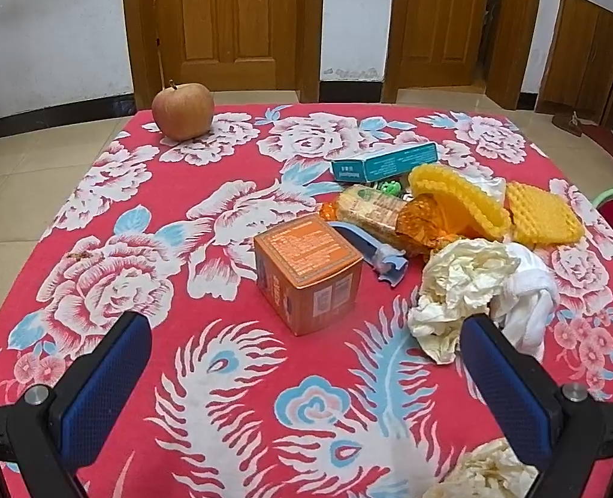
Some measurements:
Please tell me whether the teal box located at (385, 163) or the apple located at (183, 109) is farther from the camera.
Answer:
The apple is deeper.
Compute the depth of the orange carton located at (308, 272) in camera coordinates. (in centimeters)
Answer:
19.2 cm.
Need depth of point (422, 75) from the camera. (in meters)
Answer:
Approximately 2.106 m.
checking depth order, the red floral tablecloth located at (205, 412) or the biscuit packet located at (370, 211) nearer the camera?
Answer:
the red floral tablecloth
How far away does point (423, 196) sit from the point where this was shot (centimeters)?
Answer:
The depth is 23.7 cm.
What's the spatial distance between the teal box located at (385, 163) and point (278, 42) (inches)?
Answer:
About 71.9 in, straight-line.
